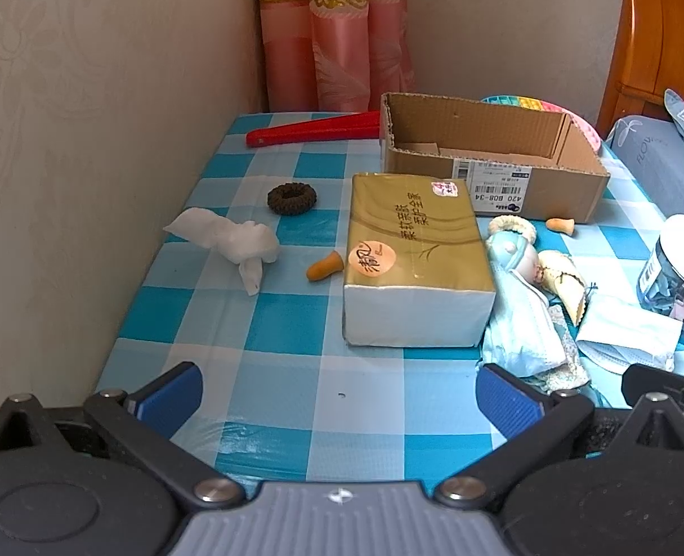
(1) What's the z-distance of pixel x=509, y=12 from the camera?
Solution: Close to 97.0 centimetres.
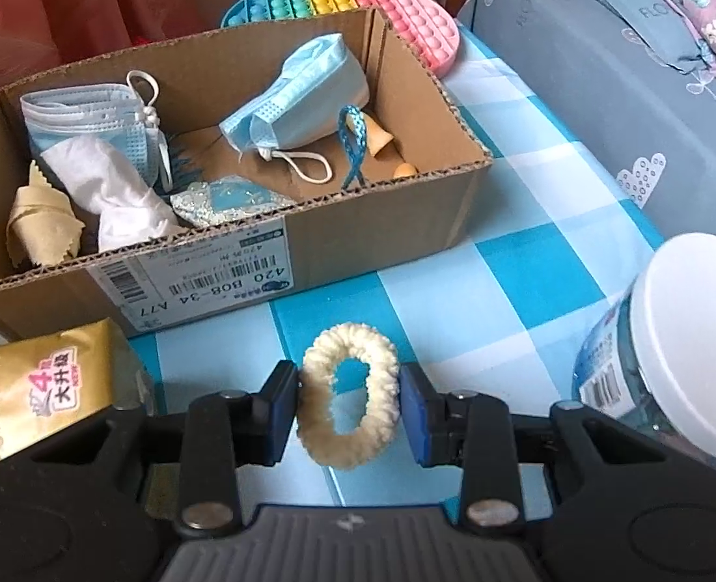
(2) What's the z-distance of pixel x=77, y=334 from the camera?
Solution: Close to 14.4 centimetres.
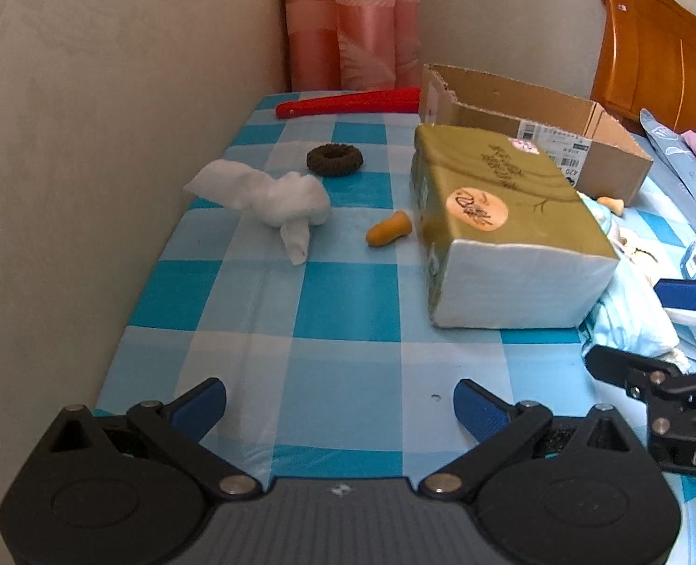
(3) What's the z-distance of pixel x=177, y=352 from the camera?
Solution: Close to 17.0 centimetres.
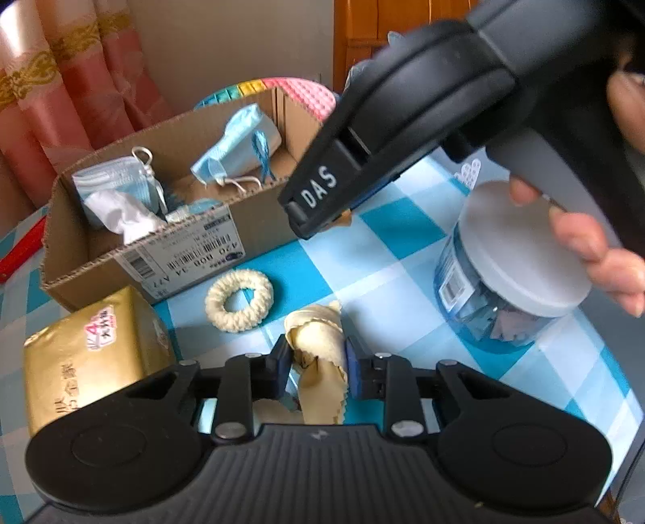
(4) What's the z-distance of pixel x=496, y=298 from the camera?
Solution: Close to 14.5 centimetres.
